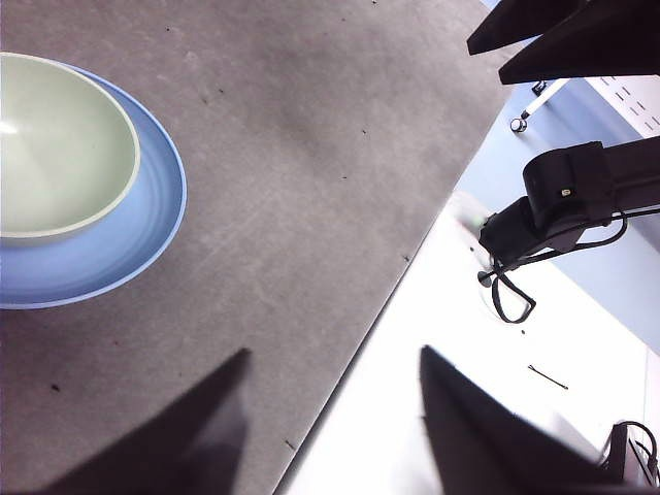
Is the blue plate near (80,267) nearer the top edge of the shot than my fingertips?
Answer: Yes.
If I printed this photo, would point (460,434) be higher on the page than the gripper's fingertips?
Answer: No.
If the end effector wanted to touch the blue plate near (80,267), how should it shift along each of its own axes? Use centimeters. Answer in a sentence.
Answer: Move 17.3 cm to the left, 5.2 cm down and 18.7 cm forward.
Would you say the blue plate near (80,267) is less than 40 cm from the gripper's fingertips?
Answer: yes
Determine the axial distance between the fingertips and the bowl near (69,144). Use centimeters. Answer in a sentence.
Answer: The remaining forward travel before the fingers are even with the bowl near (69,144) is 24.5 cm.
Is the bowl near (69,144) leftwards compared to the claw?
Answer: yes
